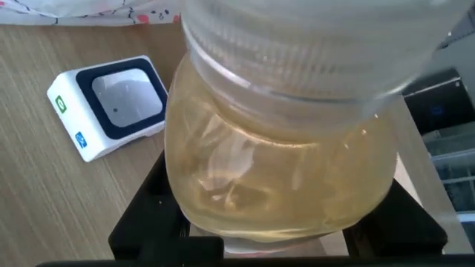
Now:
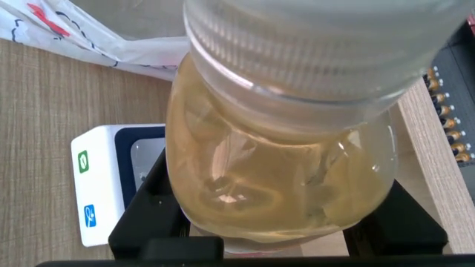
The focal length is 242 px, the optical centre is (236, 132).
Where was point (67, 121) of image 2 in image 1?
[37, 78]
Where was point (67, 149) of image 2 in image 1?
[46, 100]
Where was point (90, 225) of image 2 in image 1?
[83, 146]
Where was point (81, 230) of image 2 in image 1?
[78, 150]
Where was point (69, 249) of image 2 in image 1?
[77, 166]
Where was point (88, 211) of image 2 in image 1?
[79, 137]
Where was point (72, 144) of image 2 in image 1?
[47, 94]
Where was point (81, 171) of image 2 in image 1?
[62, 112]
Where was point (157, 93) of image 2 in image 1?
[106, 40]
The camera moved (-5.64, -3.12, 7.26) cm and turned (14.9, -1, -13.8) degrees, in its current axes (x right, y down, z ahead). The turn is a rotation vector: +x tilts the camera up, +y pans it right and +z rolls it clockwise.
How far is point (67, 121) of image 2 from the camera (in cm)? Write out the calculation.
In image 1: (37, 78)
Lens distortion: small
Corrected for the turn = (37, 78) rotated by (-14.9, 1, 13.8) degrees = (63, 99)
Parallax in y = 99 - 121 = -22 px
Pixels from centre = 99 - 132 = -33 px
Depth = (focal length * move down - pixels from centre * move ahead) / parallax = (242 * (-3.12) - (-33) * 7.26) / (-22) = (-755.04 - (-239.58)) / (-22) = -515.46 / (-22) = 23.4 cm
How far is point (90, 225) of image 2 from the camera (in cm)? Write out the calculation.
In image 1: (83, 146)
Lens distortion: small
Corrected for the turn = (83, 146) rotated by (-14.9, 1, 13.8) degrees = (78, 172)
Parallax in y = 172 - 225 = -53 px
Pixels from centre = 172 - 132 = 40 px
Depth = (focal length * move down - pixels from centre * move ahead) / parallax = (242 * (-3.12) - 40 * 7.26) / (-53) = (-755.04 - 290.4) / (-53) = -1045.44 / (-53) = 19.7 cm
